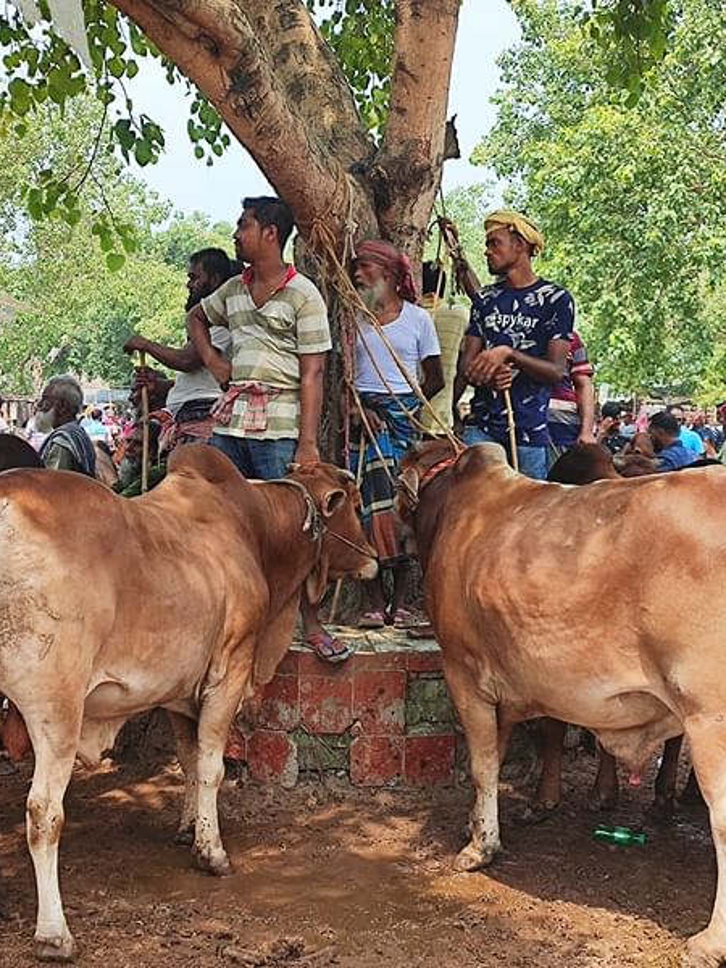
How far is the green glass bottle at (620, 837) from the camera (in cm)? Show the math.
Opposite edges: (592, 833), (647, 838)
Real span ≈ 24.9 cm
Apparent span = √((647 - 592)² + (838 - 833)²) = 55 px
Focal length ≈ 1210 px
Distance from the camera = focal length · real span / apparent span = 1210 · 24.9 / 55 = 547.8 cm
